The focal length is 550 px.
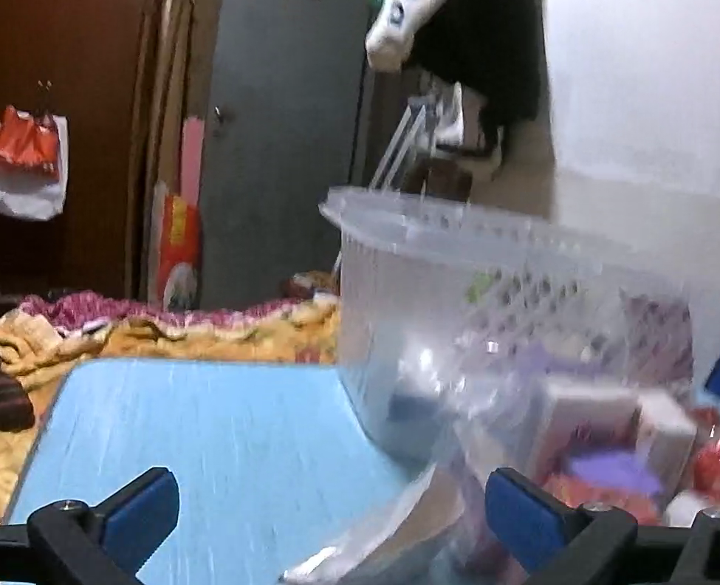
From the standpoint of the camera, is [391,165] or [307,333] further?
[391,165]

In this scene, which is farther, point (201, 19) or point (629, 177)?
point (201, 19)

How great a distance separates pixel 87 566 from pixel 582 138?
1360 mm

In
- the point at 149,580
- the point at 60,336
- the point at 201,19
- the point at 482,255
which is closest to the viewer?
the point at 149,580

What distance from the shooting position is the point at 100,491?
0.22 metres

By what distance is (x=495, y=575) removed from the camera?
0.687 feet

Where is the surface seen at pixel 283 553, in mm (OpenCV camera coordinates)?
(-31, 108, 209)

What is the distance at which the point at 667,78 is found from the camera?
959 mm

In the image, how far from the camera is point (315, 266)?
9.329 feet

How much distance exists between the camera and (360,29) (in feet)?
8.59

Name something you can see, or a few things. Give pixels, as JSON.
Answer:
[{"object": "white box", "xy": [376, 554]}]

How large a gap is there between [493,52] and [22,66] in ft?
6.08

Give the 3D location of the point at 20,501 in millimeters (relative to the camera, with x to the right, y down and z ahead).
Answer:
(-152, 90, 198)

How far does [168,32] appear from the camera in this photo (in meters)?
2.35

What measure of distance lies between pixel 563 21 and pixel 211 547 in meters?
1.47

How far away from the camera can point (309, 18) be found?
250.9 cm

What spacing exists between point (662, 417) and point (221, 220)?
2.59 m

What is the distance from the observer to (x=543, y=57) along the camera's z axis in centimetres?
134.4
